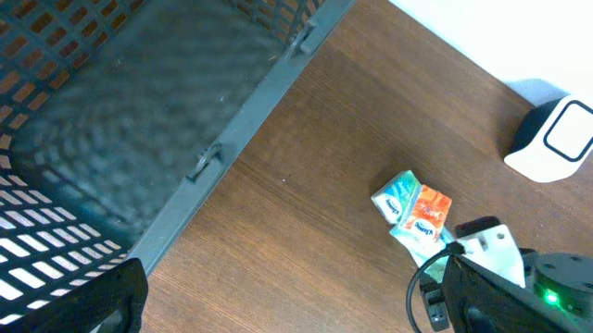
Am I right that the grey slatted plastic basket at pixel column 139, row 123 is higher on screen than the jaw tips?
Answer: Yes.
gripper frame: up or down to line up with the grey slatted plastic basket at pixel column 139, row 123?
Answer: In gripper coordinates, pointing straight at the grey slatted plastic basket at pixel column 139, row 123 requires the gripper to move down.
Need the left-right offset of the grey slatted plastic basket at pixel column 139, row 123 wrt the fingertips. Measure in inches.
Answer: For the grey slatted plastic basket at pixel column 139, row 123: 9 in left.
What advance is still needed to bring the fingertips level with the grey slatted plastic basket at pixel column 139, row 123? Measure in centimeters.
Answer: 33 cm.
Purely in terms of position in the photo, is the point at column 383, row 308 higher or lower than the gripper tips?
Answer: The point at column 383, row 308 is lower in the photo.
